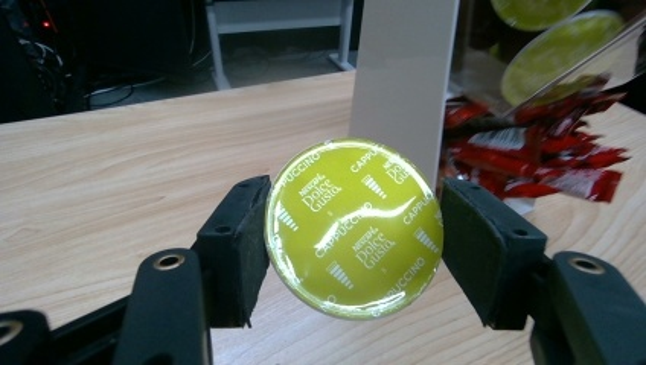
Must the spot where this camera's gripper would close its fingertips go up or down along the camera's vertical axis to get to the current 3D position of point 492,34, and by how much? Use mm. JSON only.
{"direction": "up", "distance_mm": 82}

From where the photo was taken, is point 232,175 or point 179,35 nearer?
point 232,175

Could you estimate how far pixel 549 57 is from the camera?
0.154 meters

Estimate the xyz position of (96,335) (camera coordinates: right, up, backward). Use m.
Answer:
(-0.042, -0.028, -0.061)

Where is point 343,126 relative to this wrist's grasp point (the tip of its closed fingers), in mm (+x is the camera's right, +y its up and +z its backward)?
(15, 74, -282)

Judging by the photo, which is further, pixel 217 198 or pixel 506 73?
pixel 217 198

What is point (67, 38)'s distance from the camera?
146.8cm

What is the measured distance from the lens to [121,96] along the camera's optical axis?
5.235 ft

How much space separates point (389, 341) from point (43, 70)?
5.138 feet

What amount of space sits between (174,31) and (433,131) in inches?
58.72

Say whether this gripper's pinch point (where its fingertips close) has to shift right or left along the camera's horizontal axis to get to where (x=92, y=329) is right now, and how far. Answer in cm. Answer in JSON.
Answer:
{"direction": "left", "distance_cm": 5.2}

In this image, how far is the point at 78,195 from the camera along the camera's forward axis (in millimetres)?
289

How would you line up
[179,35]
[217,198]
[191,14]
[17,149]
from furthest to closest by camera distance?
[191,14] > [179,35] > [17,149] > [217,198]

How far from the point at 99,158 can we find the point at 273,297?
0.763 feet

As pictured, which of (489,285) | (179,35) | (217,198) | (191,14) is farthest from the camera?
(191,14)

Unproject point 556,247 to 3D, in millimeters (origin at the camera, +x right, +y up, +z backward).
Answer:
(200, -55, -281)

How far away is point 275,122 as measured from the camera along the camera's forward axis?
1.290 feet

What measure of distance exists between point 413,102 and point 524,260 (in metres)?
0.167

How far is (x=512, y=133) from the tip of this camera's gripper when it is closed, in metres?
0.123

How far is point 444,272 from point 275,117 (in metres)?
0.257

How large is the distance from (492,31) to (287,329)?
0.690 ft

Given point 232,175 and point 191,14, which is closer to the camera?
point 232,175

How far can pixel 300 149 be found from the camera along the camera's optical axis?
357 mm

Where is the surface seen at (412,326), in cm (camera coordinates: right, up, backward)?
(6.0, -9.7, -22.4)

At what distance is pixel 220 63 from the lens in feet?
5.576

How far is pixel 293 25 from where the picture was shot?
1803mm

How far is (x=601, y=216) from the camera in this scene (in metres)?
0.312
